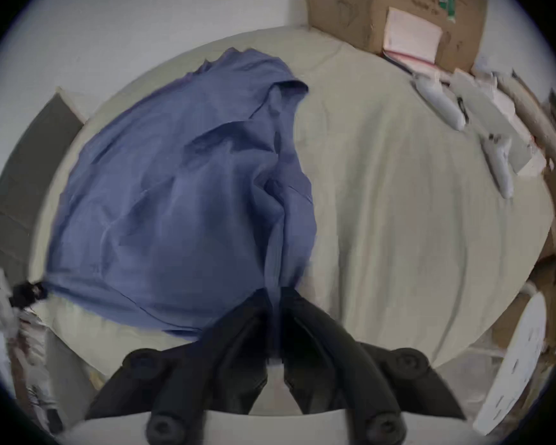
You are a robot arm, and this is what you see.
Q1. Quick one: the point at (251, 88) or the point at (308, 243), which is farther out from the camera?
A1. Checking the point at (308, 243) against the point at (251, 88), the farther from the camera turns out to be the point at (251, 88).

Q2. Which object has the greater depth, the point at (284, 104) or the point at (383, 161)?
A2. When the point at (284, 104) and the point at (383, 161) are compared by camera distance, the farther is the point at (284, 104).

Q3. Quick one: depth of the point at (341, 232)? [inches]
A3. The distance between the lens and the point at (341, 232) is 6 in.

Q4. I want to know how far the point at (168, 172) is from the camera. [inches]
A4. The depth of the point at (168, 172) is 7 in.

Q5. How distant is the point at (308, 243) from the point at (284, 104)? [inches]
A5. The point at (284, 104) and the point at (308, 243) sit about 7 in from each other.

